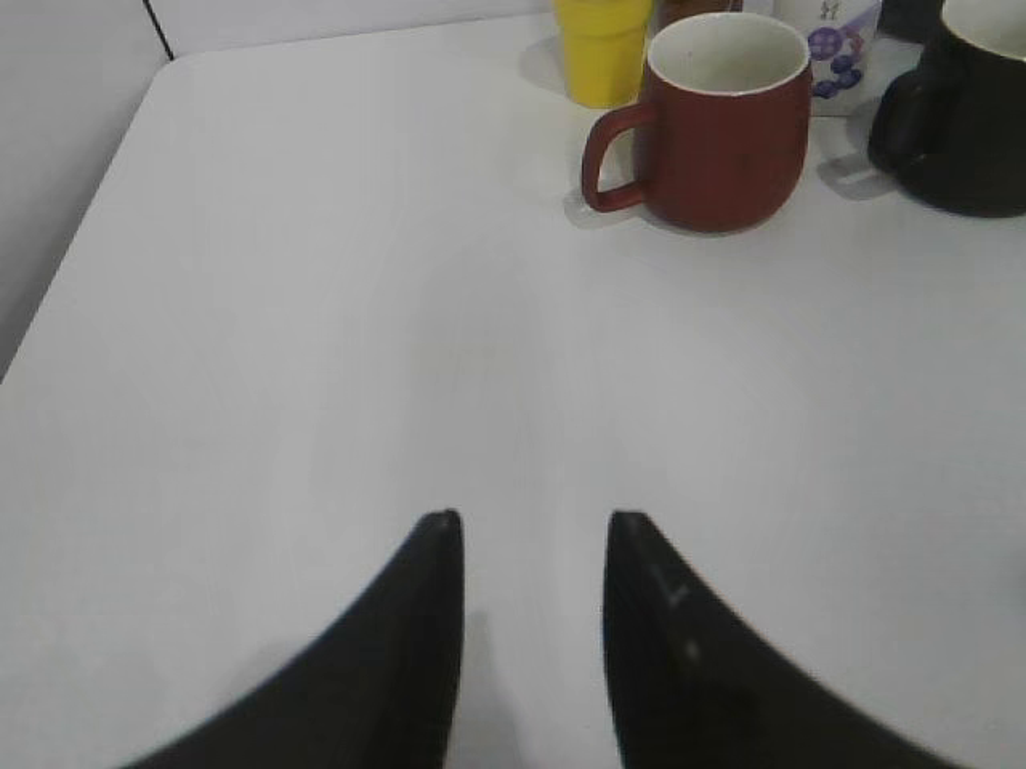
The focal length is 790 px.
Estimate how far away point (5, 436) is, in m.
0.376
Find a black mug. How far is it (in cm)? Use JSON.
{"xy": [962, 112], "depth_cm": 37.7}
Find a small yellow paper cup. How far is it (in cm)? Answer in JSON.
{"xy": [605, 45], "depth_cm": 47.6}
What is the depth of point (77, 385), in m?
0.394
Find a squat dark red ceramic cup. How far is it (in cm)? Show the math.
Location: (720, 120)
Edges: (636, 104), (807, 139)
Size in the image = sqrt((807 - 636)^2 + (139 - 104)^2) = 175 px
Real size ≈ 8.5 cm
Distance = focal length * real size / size in the image = 790 * 8.5 / 175 = 38.4 cm
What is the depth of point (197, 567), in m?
0.320
